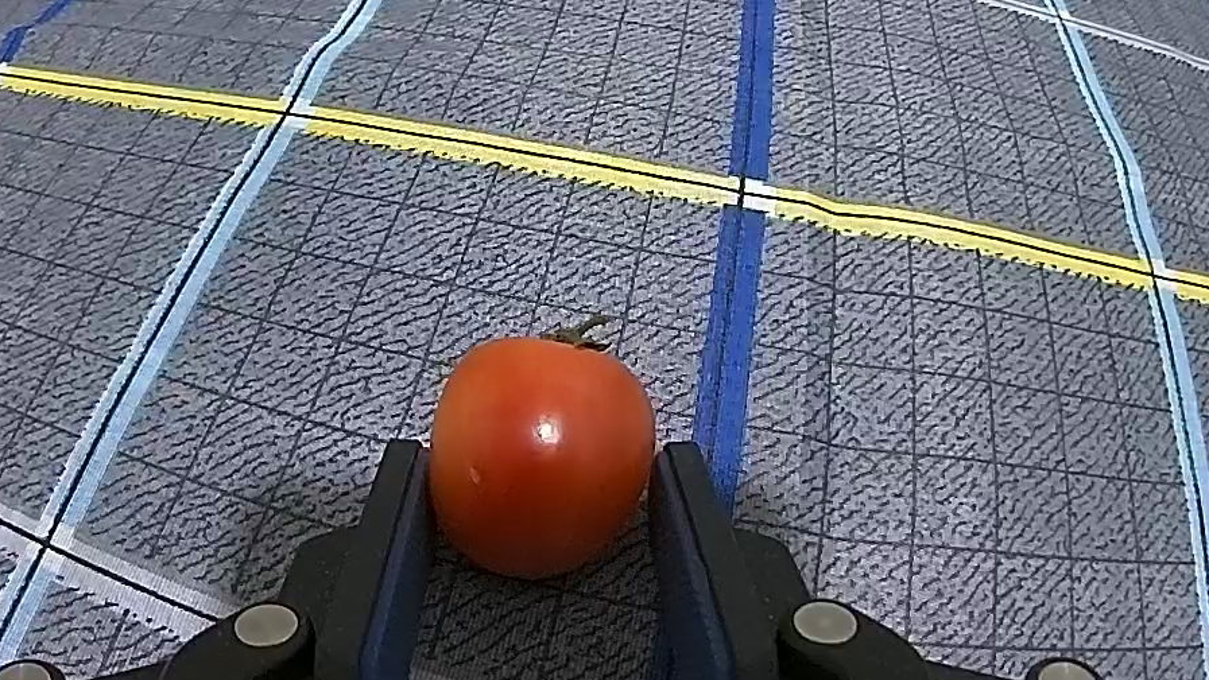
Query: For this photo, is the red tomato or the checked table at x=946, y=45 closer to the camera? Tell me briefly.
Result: the red tomato
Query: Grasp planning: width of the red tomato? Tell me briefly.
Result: I'd say 1.2 inches.
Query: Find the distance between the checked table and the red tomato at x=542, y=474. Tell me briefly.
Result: About 7.0 inches, straight-line.
